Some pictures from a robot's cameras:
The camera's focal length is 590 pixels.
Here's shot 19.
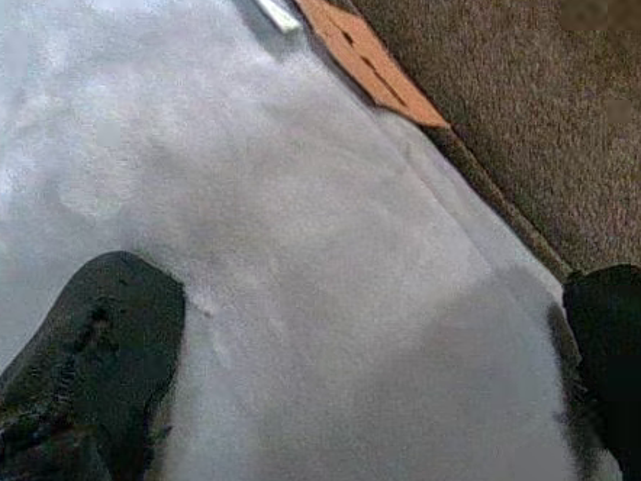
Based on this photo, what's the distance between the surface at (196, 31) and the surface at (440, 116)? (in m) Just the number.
0.065
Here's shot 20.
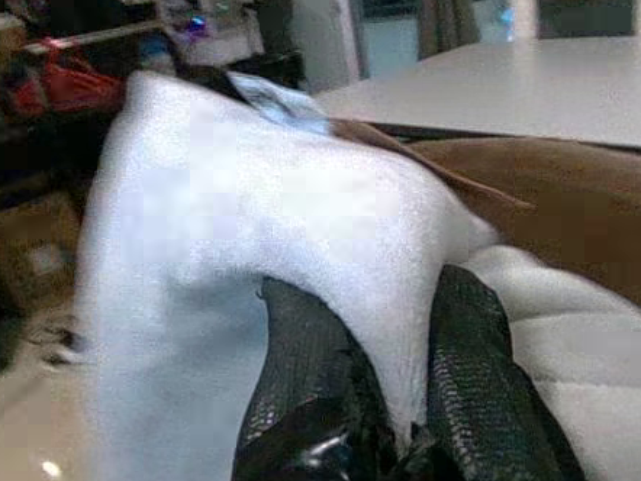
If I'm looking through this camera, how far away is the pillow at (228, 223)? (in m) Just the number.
0.092
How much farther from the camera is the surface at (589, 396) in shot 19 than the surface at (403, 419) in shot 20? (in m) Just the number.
0.032
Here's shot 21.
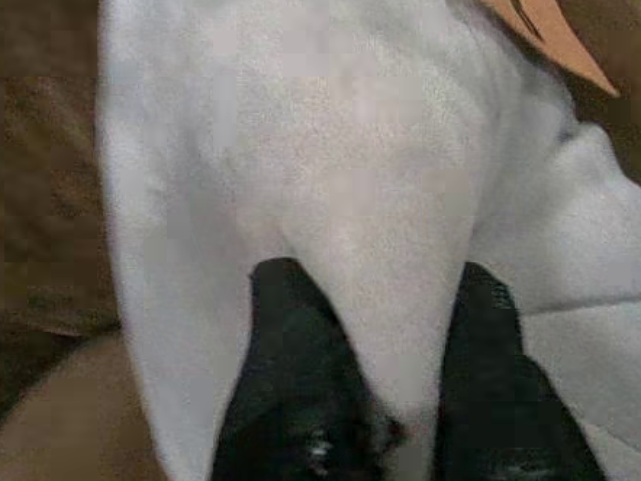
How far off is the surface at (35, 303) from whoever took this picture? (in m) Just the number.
0.475
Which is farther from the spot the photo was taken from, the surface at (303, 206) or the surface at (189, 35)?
surface at (189, 35)
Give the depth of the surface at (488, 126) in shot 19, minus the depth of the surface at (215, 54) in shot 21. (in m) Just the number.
0.037
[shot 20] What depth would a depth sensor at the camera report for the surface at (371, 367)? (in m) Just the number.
0.065
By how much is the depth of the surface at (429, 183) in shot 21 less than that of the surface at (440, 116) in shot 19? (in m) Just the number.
0.076
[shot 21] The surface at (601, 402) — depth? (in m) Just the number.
0.095
